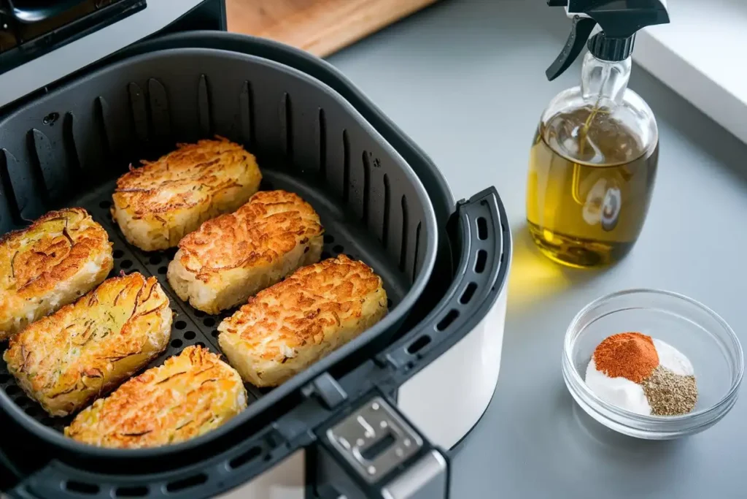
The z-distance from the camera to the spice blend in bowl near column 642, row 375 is 698 millimetres.
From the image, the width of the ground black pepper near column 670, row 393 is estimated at 29 millimetres.
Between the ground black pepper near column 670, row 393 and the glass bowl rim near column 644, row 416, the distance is 28 millimetres.
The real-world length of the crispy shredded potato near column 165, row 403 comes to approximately 85 millimetres.
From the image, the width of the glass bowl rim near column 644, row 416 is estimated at 89 millimetres.
